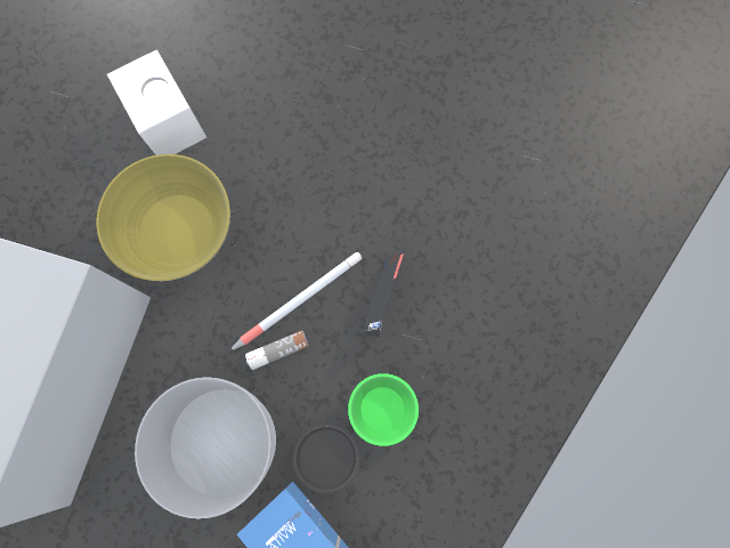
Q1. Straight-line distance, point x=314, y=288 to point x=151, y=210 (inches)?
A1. Approx. 6.3 in.

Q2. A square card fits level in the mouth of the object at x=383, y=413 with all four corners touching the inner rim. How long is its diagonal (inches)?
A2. Approx. 2.0 in.

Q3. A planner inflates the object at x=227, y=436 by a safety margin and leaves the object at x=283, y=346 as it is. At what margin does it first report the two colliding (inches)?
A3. Approx. 0.7 in.

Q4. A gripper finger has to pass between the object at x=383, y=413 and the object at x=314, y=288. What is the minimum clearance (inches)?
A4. Approx. 3.3 in.

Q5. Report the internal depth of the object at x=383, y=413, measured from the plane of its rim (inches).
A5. Approx. 0.8 in.

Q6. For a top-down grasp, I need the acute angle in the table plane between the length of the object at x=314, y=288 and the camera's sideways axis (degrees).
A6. Approx. 37°.

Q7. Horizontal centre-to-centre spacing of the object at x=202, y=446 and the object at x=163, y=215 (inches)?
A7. Approx. 7.3 in.

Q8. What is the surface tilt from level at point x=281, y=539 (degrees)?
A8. Approx. 0°.

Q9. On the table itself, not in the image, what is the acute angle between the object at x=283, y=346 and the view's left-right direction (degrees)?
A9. Approx. 23°.

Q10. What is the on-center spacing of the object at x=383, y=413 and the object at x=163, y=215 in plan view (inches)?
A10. Approx. 9.2 in.

